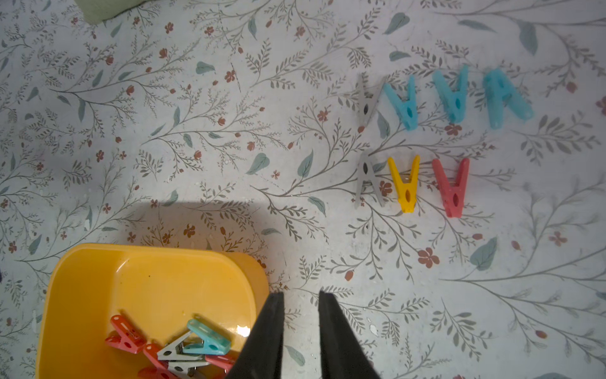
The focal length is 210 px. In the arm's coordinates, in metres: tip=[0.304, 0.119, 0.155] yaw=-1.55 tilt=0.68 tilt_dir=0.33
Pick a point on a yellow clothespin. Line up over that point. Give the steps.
Yellow clothespin: pixel (405, 188)
Where the gripper would land: (331, 259)
Error right in the image ~ 0.075 m
Error up in the image ~ 0.069 m
Image right, in the arm's axes = (cos(yaw), sin(yaw)) = (cos(-1.55), sin(-1.55)) = (0.021, -1.000)
Image up, in the arm's axes = (-sin(yaw), cos(yaw)) = (1.000, 0.021)
Move = error right * image right + error up * image up = 0.075 * (0.021, -1.000) + 0.069 * (1.000, 0.021) = (0.071, -0.074) m
Goal = tip + move = (0.304, 0.119) + (0.071, -0.074) = (0.375, 0.045) m
Length of the move = sqrt(0.071**2 + (-0.074)**2) = 0.103 m
Lined up to begin with (within 0.02 m)? 0.103 >= 0.02, so no
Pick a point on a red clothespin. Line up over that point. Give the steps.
Red clothespin: pixel (129, 341)
Where the gripper would land: (331, 259)
Error right in the image ~ -0.245 m
Error up in the image ~ -0.098 m
Image right, in the arm's axes = (cos(yaw), sin(yaw)) = (cos(-1.55), sin(-1.55)) = (0.021, -1.000)
Image up, in the arm's axes = (-sin(yaw), cos(yaw)) = (1.000, 0.021)
Move = error right * image right + error up * image up = -0.245 * (0.021, -1.000) + (-0.098) * (1.000, 0.021) = (-0.103, 0.243) m
Goal = tip + move = (0.304, 0.119) + (-0.103, 0.243) = (0.201, 0.362) m
Length of the move = sqrt((-0.103)**2 + 0.243**2) = 0.264 m
Lined up to begin with (within 0.02 m)? 0.264 >= 0.02, so no
